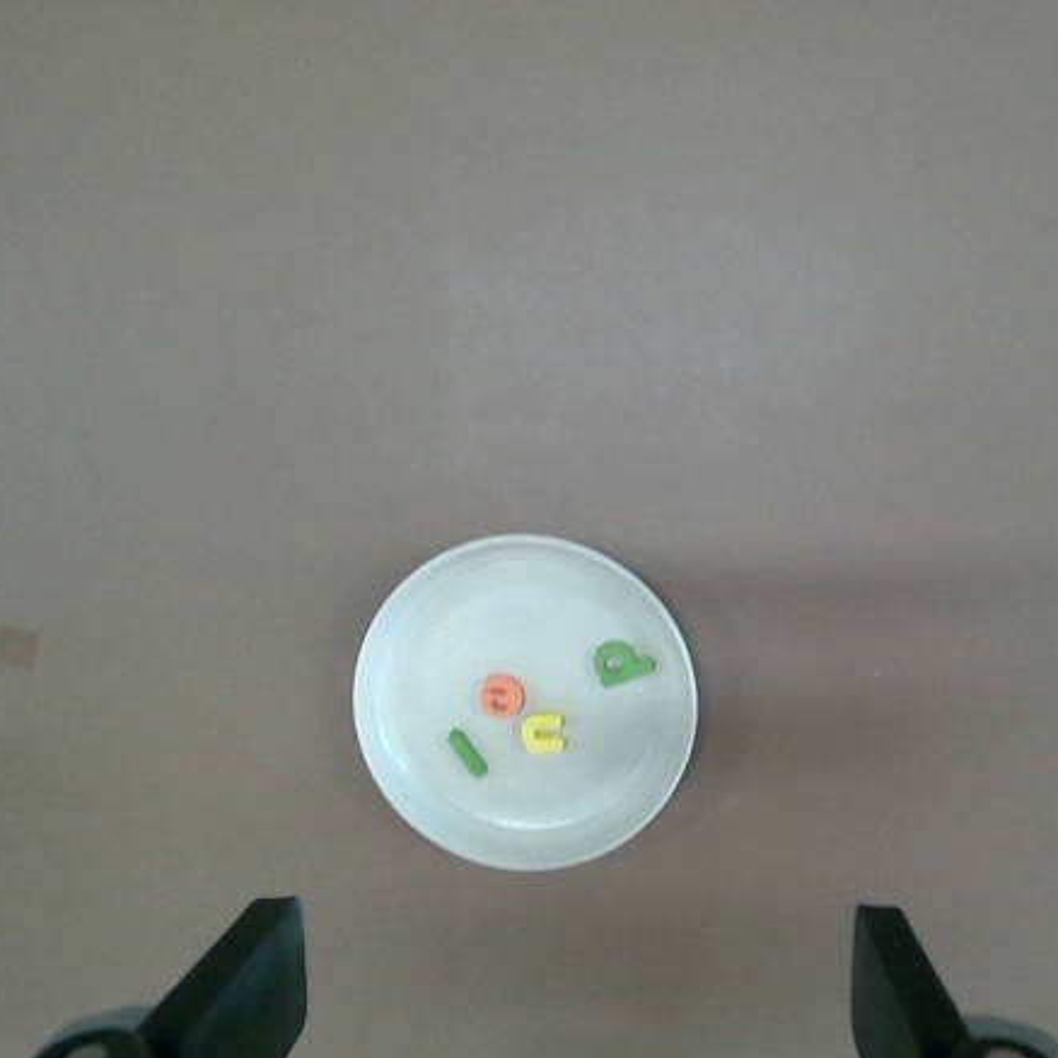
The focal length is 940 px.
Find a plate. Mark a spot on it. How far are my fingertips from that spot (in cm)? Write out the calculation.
Where the fingertips would meet: pixel (587, 923), depth: about 16.4 cm
Plate: pixel (527, 677), depth: about 55.5 cm
Forward = object depth - fingertip depth = 55.5 - 16.4 = 39.1 cm
Right of the fingertips: about -6.1 cm
Down from the fingertips: about -0.4 cm
Total distance = sqrt(forward^2 + right^2 + down^2) = sqrt(39.1^2 + (-6.1)^2 + (-0.4)^2) = 39.6 cm
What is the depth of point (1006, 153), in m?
0.503
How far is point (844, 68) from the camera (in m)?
0.500
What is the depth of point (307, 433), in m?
0.543
